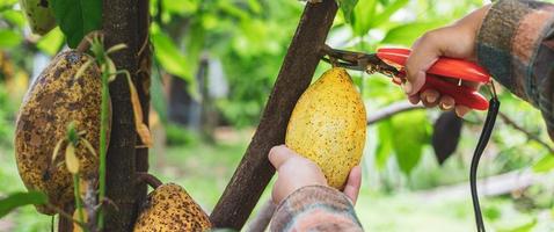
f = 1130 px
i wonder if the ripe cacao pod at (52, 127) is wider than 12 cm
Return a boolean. false
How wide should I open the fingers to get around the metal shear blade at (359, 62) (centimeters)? 2.1 cm
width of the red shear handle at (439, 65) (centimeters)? 2.0 cm
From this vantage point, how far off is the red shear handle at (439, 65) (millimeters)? 1259 mm
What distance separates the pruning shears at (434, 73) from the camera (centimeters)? 127.4 cm
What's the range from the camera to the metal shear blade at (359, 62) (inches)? 52.0 in
